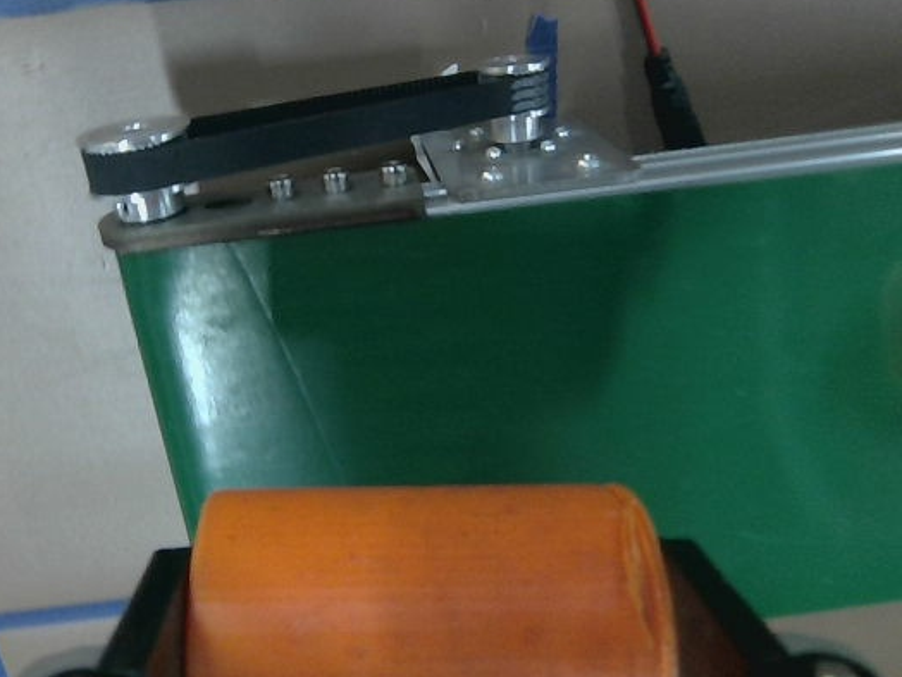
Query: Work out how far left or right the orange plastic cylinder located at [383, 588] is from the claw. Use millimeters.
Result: left: 8 millimeters
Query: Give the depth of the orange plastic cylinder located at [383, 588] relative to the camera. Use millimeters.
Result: 131 millimeters
